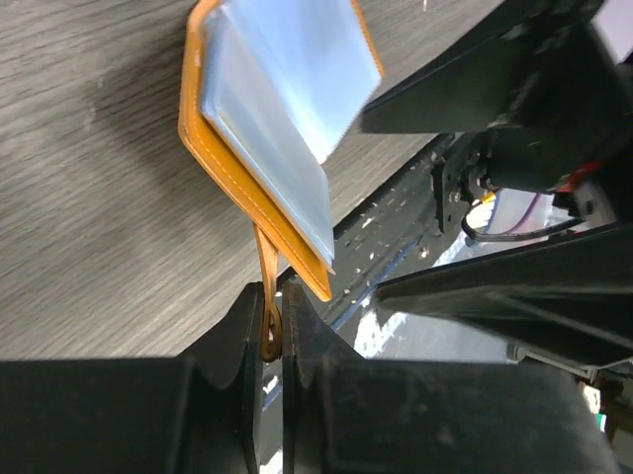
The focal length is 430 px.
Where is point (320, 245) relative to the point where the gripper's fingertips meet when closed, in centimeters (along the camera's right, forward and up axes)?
(1.9, 2.4, 1.5)

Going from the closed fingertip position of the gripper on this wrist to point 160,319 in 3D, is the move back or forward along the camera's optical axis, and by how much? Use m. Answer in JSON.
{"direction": "forward", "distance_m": 0.032}

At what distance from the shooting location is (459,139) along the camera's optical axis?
0.376 meters

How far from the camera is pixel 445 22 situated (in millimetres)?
311

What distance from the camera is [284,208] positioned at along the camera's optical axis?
0.148m

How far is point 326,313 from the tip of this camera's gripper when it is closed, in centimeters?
14.4

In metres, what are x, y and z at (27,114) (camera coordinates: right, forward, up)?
(-0.089, 0.123, 0.038)

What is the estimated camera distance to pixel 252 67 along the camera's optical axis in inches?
6.28

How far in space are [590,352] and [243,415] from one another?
5.05 inches

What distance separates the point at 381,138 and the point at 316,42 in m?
0.096

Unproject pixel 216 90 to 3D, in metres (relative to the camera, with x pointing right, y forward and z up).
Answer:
(-0.030, 0.125, 0.044)

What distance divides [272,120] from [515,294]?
103mm

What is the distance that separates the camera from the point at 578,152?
16.9cm

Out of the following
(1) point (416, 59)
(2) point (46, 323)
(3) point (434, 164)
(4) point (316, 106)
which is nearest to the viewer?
(2) point (46, 323)

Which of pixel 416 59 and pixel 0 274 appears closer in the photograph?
pixel 0 274

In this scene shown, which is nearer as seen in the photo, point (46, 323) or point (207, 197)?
point (46, 323)

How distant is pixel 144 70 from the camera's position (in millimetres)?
149

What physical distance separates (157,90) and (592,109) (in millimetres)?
158

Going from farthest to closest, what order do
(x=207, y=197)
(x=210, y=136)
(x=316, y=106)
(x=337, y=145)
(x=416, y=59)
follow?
(x=416, y=59) > (x=337, y=145) > (x=316, y=106) > (x=207, y=197) > (x=210, y=136)

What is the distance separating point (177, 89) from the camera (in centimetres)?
16.1

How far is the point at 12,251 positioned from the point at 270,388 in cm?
16.7

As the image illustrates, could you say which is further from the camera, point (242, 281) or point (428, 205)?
point (428, 205)

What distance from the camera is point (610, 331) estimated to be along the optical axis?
5.48 inches

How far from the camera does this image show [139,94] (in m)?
0.149

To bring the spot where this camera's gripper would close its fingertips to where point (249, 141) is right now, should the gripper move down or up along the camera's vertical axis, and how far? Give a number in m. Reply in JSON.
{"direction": "up", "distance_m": 0.049}

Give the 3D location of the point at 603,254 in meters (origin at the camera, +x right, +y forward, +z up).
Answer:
(0.075, 0.118, -0.005)

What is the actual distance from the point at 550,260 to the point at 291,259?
0.079 m
